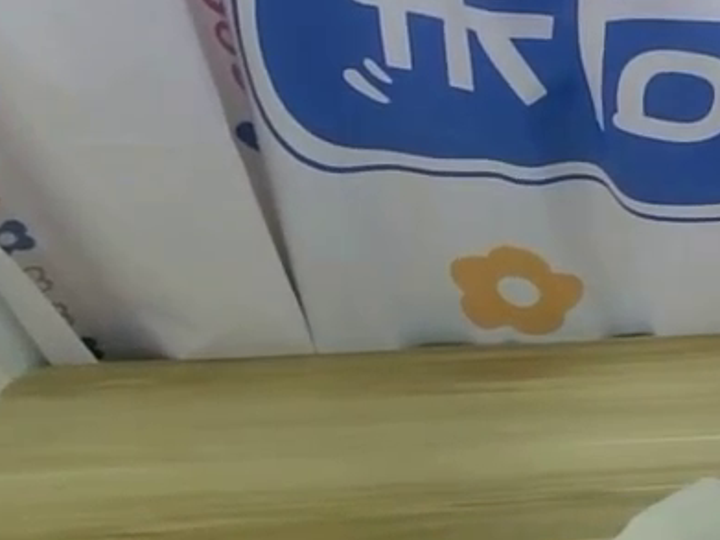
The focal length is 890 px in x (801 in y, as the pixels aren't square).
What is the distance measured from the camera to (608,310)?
700 mm

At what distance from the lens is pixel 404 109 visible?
62.2 centimetres

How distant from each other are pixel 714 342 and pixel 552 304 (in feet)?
0.459

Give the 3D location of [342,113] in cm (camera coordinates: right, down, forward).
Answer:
(-1.1, -11.7, 64.2)

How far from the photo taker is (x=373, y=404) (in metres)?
0.723

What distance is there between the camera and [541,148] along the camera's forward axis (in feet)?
1.990

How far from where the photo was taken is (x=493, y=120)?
1.997 ft

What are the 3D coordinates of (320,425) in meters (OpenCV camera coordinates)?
(-0.027, 0.129, 0.715)

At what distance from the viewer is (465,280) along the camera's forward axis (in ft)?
2.351

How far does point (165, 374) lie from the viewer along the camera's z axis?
2.674 ft

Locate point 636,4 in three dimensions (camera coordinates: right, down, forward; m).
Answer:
(0.148, -0.169, 0.486)

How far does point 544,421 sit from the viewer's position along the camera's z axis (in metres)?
0.664

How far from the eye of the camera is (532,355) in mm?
732
